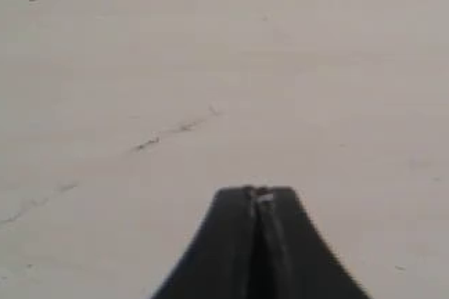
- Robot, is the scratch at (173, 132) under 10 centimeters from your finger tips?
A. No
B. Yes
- A.
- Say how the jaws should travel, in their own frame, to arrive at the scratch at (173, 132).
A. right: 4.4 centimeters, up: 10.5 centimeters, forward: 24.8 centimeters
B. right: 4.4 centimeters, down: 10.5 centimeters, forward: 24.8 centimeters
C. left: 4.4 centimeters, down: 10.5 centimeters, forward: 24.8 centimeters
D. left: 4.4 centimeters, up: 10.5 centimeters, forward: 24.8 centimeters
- C.
